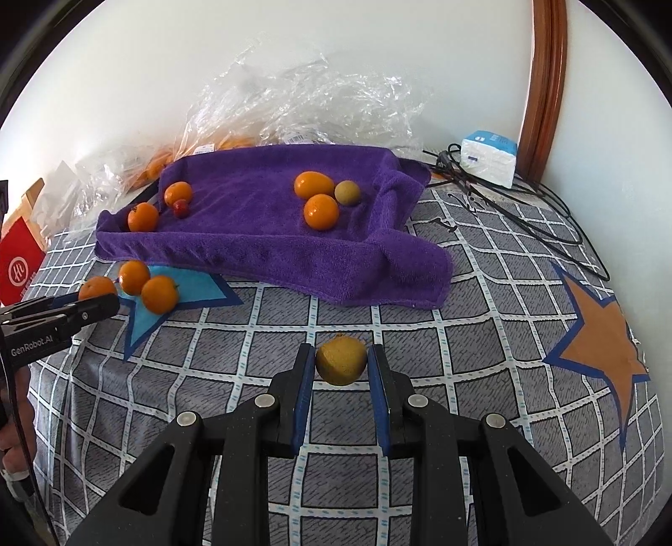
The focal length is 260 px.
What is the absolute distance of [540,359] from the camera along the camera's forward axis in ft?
0.447

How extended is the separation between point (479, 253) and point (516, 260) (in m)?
0.043

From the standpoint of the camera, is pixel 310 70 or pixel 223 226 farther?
pixel 310 70

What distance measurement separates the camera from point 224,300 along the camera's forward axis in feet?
0.613

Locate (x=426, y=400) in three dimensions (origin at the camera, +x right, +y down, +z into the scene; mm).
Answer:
(28, 38, 77)

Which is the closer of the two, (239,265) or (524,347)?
(524,347)

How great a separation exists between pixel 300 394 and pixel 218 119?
1.595ft

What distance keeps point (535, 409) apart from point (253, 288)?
8.54 inches

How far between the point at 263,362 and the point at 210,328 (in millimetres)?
53

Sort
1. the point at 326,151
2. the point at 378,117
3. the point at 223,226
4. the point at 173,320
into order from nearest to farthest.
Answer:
the point at 173,320
the point at 223,226
the point at 326,151
the point at 378,117

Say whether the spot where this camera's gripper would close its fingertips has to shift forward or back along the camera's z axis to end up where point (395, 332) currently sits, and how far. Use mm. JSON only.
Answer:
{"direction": "forward", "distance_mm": 35}

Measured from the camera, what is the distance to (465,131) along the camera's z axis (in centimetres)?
41.0

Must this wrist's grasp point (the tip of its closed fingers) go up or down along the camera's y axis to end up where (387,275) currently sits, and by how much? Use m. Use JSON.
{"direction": "up", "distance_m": 0.043}

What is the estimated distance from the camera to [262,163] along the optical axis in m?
0.324

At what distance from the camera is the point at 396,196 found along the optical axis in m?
0.219

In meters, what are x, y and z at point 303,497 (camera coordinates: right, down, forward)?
(-0.019, 0.106, 0.096)

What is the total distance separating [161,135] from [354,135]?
0.438 m

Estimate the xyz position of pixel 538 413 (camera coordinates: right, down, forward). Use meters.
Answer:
(0.119, 0.077, 0.109)

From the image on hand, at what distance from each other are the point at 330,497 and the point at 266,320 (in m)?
0.122

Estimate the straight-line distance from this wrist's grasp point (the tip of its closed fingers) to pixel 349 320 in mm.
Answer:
46

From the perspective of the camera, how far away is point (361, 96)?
0.319 meters

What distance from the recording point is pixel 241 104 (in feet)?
1.154

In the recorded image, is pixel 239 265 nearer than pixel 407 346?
No

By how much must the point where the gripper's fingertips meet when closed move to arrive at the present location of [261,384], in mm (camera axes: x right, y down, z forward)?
(-49, 23, 13)

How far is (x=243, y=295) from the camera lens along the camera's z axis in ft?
0.624

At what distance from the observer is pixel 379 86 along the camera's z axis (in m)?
0.290

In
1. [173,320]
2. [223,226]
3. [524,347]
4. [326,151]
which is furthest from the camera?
[326,151]
